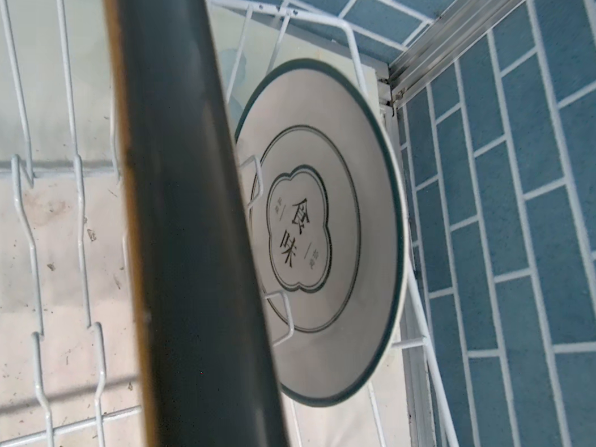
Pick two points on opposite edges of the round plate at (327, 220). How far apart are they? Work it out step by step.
Real size ≈ 15.5 cm
Edges: (301, 59), (354, 391)
Size in the image = sqrt((354 - 301)^2 + (391 - 59)^2) = 336 px
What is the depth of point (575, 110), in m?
0.318
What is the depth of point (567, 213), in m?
0.315
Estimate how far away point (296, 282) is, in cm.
23.8
